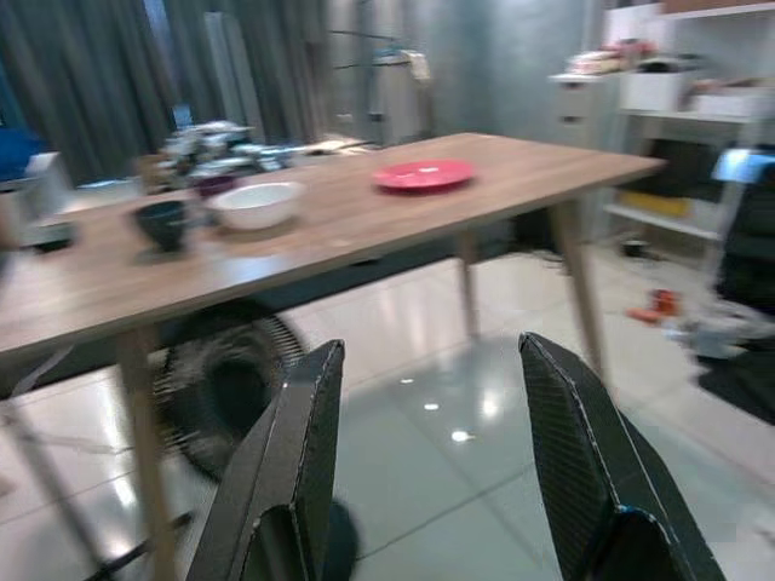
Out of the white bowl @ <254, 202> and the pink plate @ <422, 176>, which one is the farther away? The pink plate, it's more distant.
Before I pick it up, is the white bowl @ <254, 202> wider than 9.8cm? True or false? True
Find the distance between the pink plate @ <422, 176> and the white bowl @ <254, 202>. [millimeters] It comes to 331mm.
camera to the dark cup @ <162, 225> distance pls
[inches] Depth: 28.5in.
